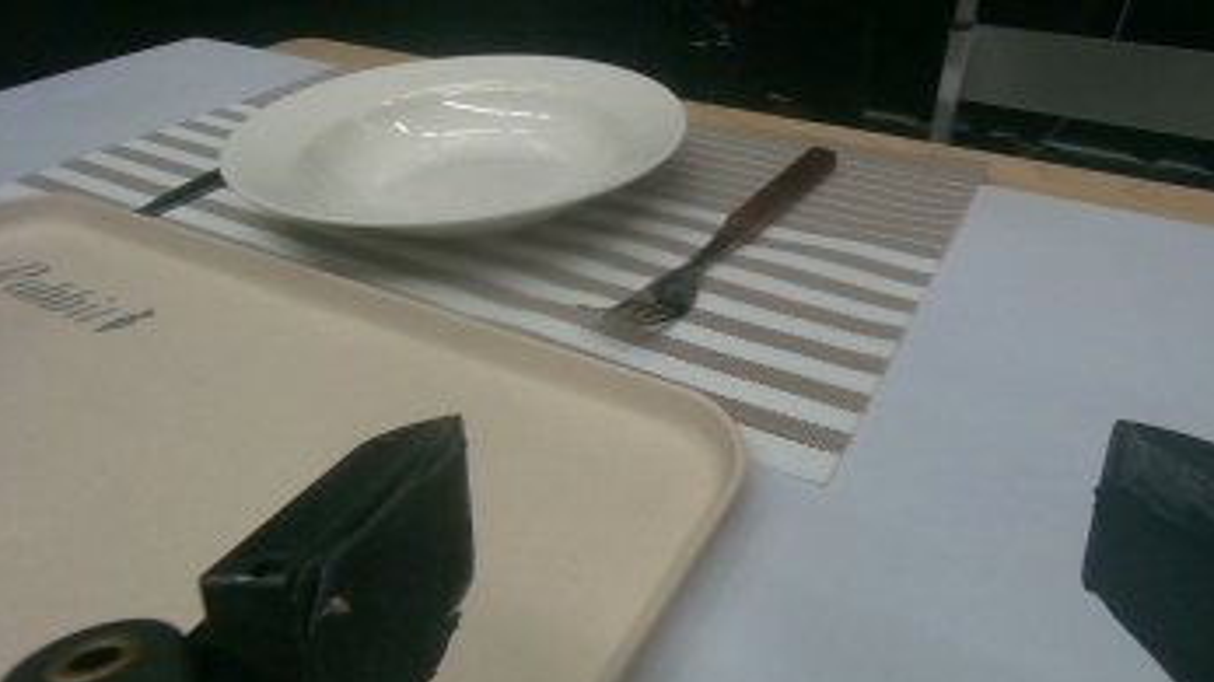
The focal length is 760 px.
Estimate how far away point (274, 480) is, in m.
0.229
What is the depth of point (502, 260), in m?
0.331
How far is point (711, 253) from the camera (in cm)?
33.1
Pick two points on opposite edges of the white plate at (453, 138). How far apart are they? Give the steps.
Real size ≈ 20.6 cm
Opposite edges: (229, 143), (680, 143)
Size in the image = 680 - 229 = 451 px
